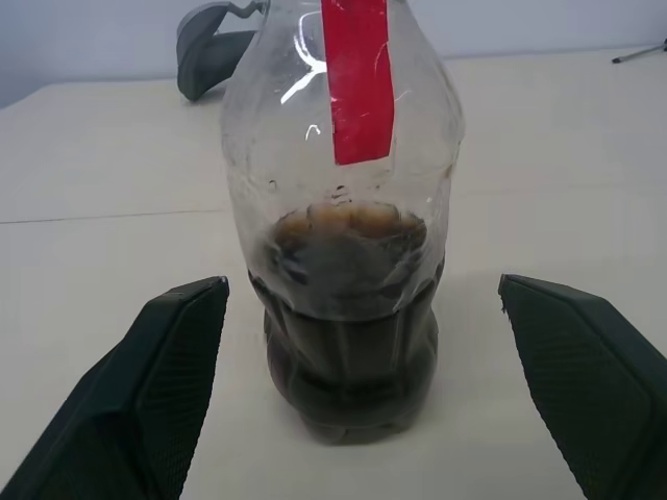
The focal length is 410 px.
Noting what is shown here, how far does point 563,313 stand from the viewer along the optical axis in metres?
0.076

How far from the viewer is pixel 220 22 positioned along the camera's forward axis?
0.434 metres

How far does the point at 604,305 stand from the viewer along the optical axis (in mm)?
74

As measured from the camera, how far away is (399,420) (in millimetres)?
153

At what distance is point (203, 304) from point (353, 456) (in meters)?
0.094

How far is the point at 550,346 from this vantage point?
7.9 cm

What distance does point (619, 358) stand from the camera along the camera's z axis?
0.063m

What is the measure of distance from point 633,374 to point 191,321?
0.073 m

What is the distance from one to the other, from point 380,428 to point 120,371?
0.114m

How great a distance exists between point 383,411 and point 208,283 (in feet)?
0.254

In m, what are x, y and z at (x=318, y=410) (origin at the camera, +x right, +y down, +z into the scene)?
(-0.005, 0.052, 0.136)

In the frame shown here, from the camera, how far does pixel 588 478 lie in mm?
70

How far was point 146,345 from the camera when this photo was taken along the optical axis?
65mm

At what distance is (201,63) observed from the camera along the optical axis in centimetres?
43.6

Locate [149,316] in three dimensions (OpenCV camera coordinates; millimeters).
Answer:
(-33, 11, 73)

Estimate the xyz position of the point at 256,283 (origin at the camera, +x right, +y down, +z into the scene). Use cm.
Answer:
(-2.2, 0.9, 11.8)
